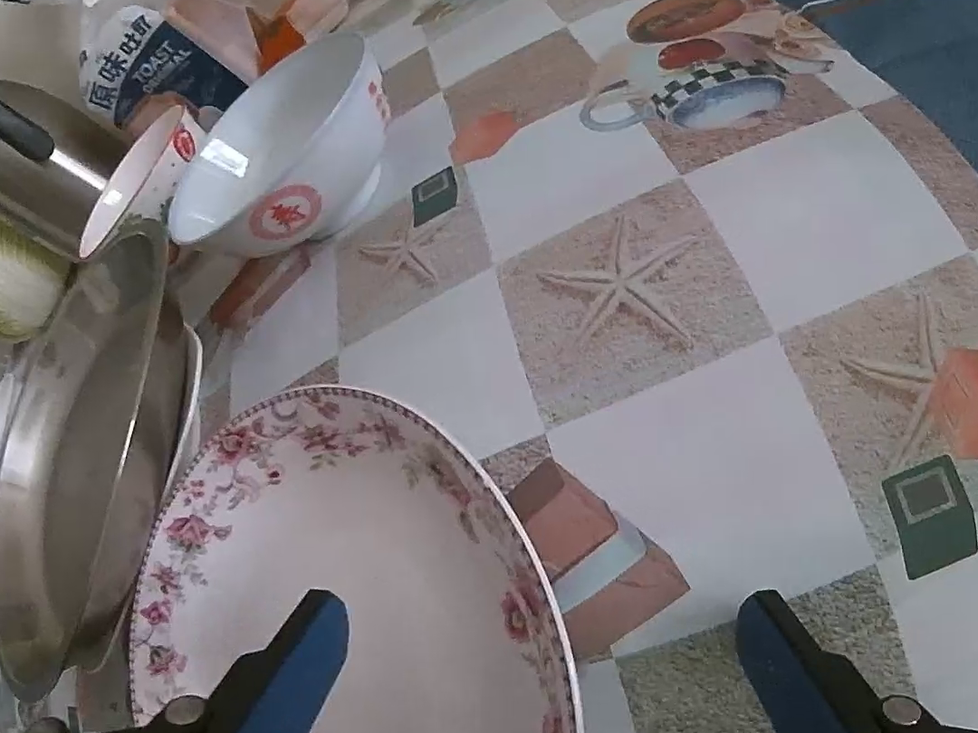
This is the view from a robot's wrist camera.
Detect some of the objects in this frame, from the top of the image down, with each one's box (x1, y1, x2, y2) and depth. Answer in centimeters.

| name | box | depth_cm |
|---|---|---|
| white bowl | [168, 33, 389, 257] | 20.8 |
| white bowl | [80, 107, 204, 260] | 21.9 |
| white bowl | [166, 325, 205, 488] | 17.8 |

